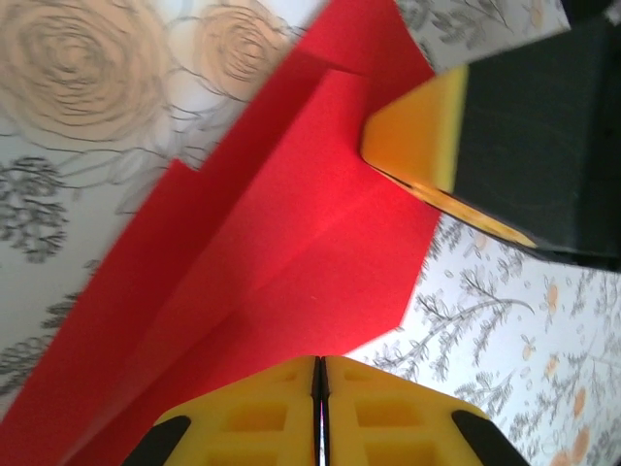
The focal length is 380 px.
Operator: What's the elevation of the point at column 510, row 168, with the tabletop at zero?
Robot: 0.051 m
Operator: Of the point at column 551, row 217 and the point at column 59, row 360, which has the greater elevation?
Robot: The point at column 551, row 217
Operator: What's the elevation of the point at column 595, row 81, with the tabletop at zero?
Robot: 0.065 m
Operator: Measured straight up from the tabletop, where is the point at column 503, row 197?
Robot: 0.051 m
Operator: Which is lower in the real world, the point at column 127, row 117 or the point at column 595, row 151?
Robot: The point at column 127, row 117
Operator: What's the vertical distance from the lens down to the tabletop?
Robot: 0.103 m
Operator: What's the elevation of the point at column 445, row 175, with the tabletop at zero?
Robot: 0.038 m
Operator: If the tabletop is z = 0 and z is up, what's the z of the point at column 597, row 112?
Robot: 0.065 m
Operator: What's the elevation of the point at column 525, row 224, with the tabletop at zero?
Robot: 0.055 m
